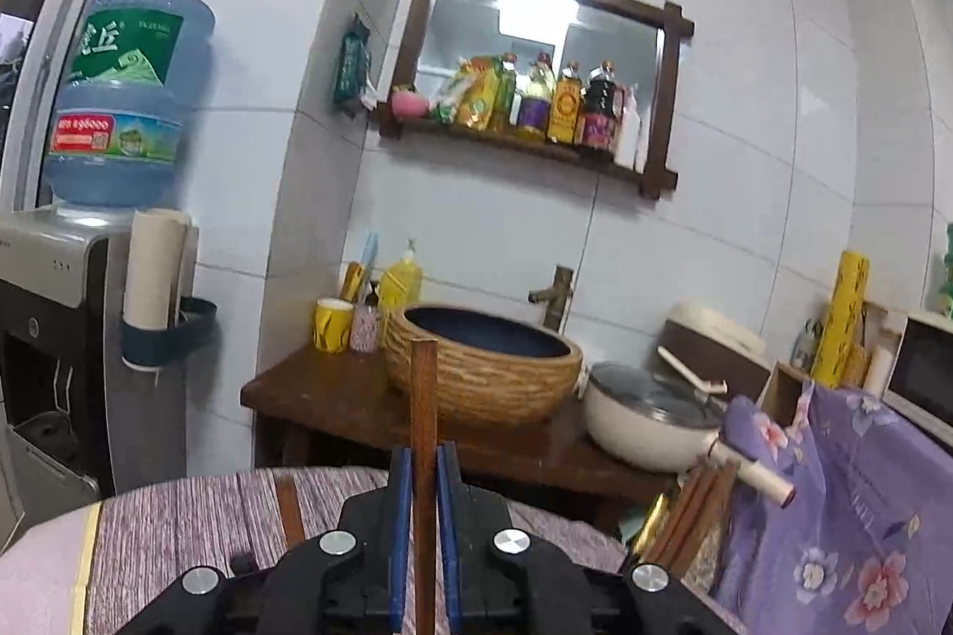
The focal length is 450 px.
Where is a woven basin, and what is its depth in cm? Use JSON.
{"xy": [504, 369], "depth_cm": 69.5}
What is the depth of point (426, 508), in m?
0.113
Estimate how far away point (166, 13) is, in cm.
46.7
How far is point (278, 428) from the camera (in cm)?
84.0
